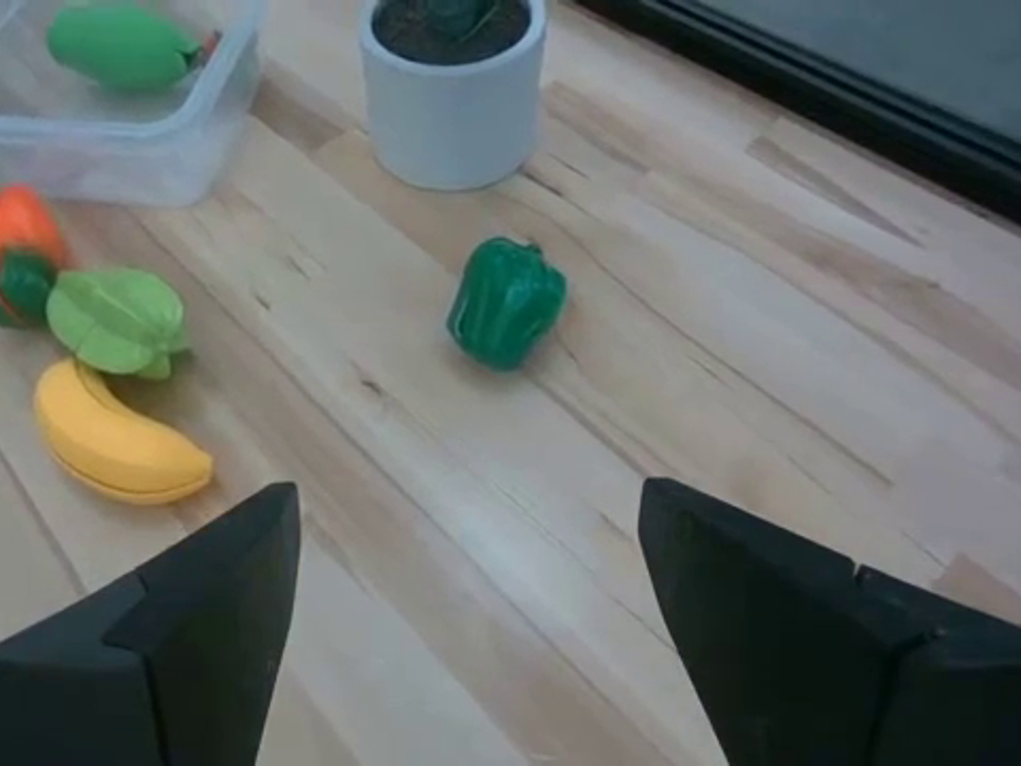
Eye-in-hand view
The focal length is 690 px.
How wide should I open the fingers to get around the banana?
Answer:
Looks like 3.5 centimeters.
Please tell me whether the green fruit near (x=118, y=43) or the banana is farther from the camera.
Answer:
That would be the green fruit.
